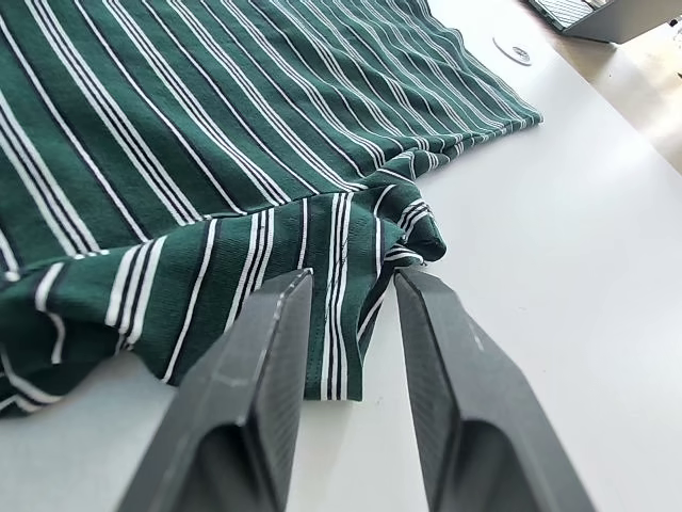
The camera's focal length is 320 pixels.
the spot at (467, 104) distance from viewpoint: 27.6 centimeters
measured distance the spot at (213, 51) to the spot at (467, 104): 20.1 centimeters
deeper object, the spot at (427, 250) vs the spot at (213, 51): the spot at (213, 51)
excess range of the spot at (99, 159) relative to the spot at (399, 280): 3.4 centimeters
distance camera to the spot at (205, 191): 13.9 centimeters
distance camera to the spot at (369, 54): 25.6 centimeters
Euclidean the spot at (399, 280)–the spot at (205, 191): 9.6 centimeters
